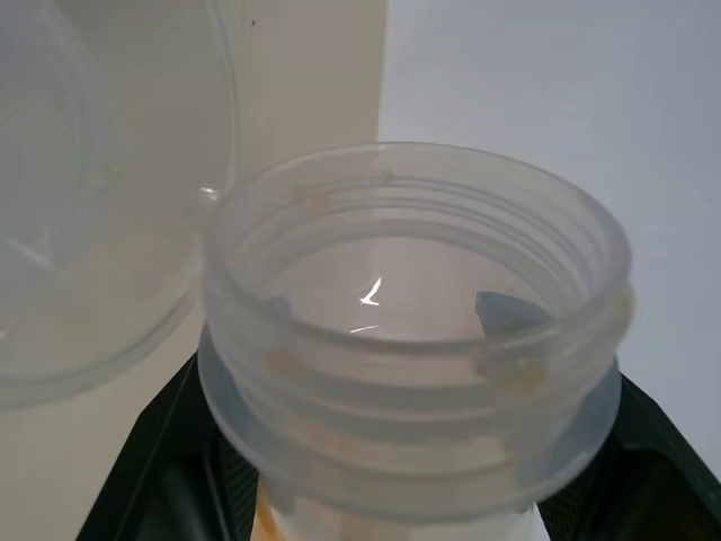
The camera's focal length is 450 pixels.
What's the distance from my viewpoint to the spot at <176, 397>? 6.7 centimetres
Does the spot at <543, 521> lie beyond 5 centimetres of the camera? True or false? True
Estimate the distance between the camera and the spot at <130, 448>. 6.1 centimetres
